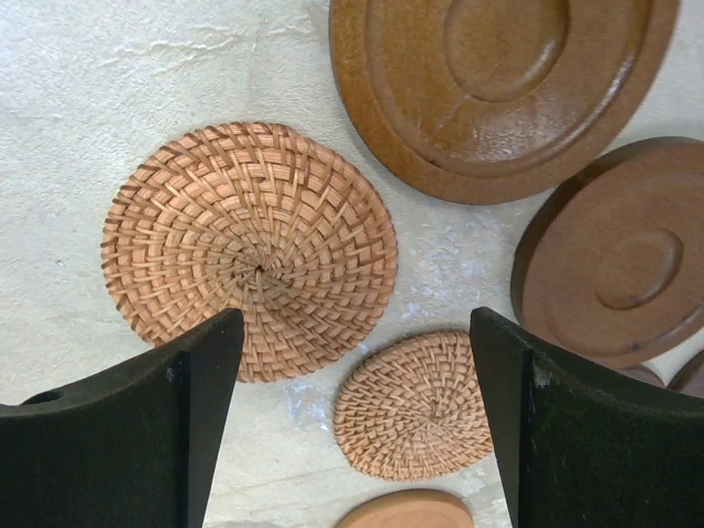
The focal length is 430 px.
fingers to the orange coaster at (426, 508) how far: 163 mm
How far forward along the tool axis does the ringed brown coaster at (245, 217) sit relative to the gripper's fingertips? 28 mm
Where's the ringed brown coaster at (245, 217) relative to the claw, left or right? left
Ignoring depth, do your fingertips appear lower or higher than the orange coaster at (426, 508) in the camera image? higher
